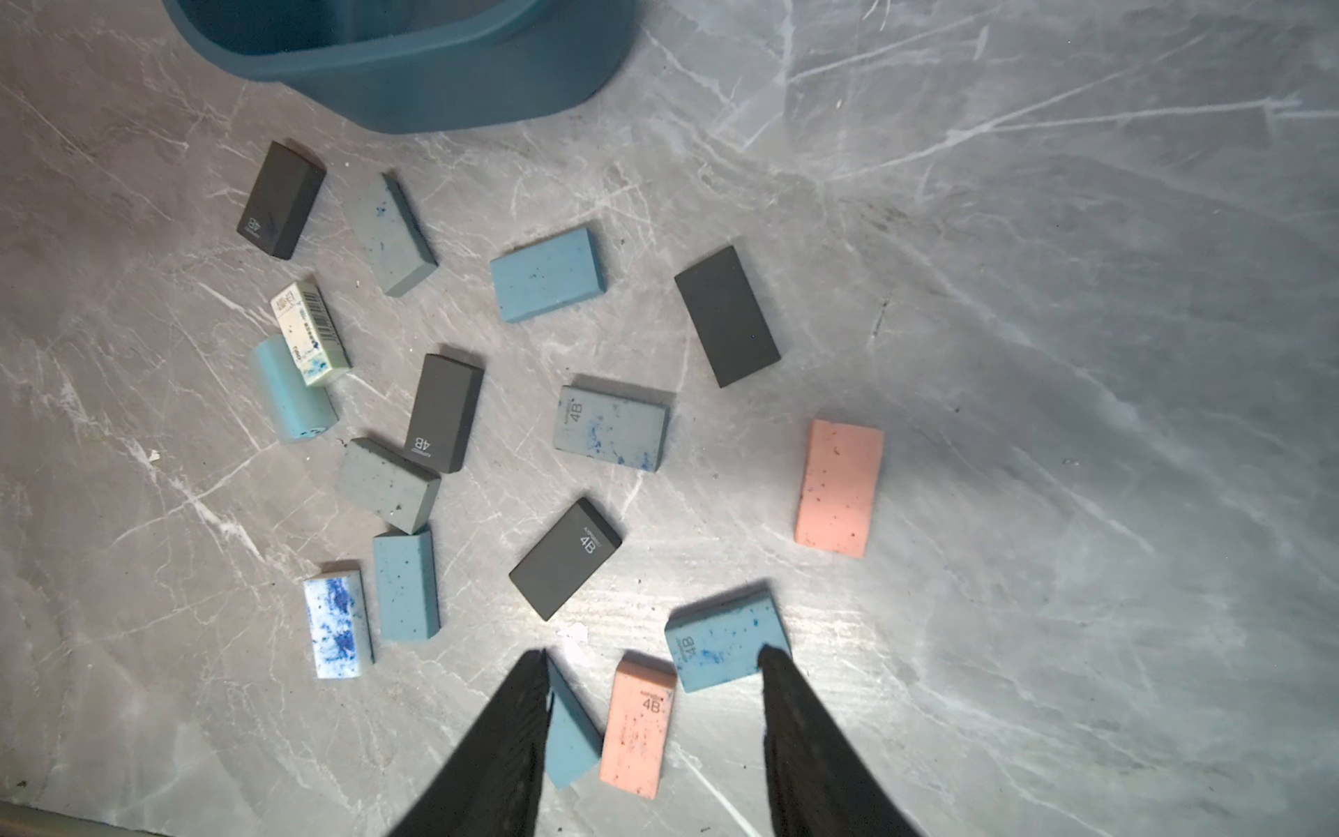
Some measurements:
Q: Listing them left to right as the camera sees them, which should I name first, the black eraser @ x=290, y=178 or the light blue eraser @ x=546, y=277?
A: the black eraser
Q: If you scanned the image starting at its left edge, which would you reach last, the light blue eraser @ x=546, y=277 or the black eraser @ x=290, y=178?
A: the light blue eraser
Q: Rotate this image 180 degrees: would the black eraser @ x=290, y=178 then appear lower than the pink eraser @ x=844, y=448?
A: yes
